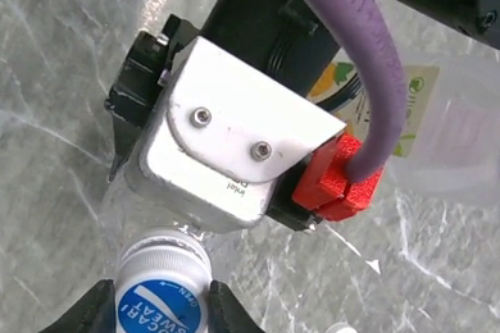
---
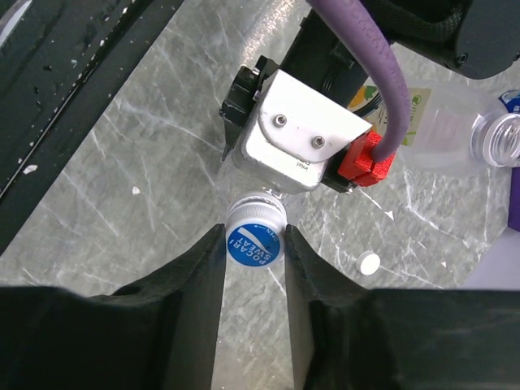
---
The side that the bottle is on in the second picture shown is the right.
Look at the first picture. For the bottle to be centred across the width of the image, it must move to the left.
